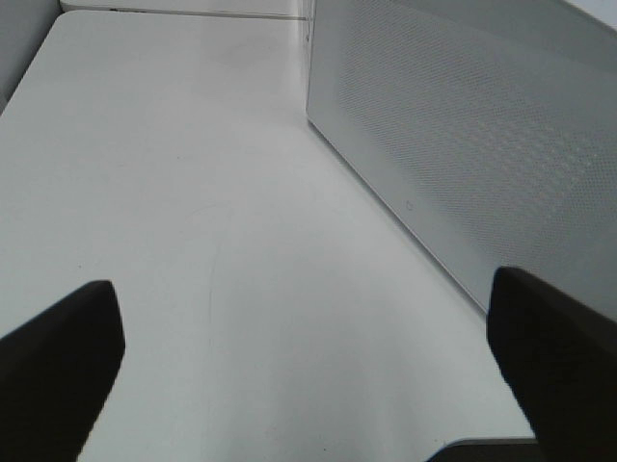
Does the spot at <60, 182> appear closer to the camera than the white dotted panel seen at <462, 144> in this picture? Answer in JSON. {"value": false}
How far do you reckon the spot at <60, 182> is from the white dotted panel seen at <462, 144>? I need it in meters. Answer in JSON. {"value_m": 0.374}
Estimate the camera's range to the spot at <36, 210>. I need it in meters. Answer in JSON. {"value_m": 0.444}
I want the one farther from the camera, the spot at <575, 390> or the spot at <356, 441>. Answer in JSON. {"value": "spot at <356, 441>"}
